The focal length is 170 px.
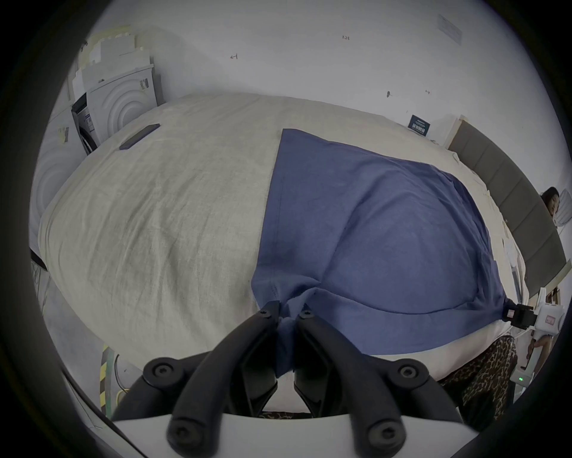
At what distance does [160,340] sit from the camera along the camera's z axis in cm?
11.8

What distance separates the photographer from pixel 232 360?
5.0 cm

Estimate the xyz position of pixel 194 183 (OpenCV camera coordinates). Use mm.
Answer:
(-152, -76, 249)

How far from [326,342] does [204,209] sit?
222 mm

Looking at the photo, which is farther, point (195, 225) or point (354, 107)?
point (354, 107)

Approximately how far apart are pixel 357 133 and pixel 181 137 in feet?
1.747

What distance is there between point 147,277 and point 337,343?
21.1 cm

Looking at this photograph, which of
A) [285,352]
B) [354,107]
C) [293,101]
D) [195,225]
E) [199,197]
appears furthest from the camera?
[354,107]

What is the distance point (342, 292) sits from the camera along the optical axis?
166 mm

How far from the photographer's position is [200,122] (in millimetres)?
417

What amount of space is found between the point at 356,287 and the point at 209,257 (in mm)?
171

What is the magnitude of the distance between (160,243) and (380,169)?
441 mm

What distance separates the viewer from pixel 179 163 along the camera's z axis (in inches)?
10.99

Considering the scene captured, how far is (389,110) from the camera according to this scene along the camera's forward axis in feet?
2.590

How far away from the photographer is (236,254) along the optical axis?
18.8cm

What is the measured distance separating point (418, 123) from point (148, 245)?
1478 millimetres

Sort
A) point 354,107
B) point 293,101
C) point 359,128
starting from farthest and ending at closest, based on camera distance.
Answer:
point 354,107 → point 293,101 → point 359,128

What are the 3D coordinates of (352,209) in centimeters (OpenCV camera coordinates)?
(10.0, -3.0, 24.3)

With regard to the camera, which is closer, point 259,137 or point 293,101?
point 259,137

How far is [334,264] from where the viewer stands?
0.602ft

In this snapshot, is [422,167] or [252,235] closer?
[252,235]

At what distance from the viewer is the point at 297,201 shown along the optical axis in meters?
0.243

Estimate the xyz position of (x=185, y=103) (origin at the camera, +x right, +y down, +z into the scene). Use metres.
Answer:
(-0.537, -0.669, 0.625)
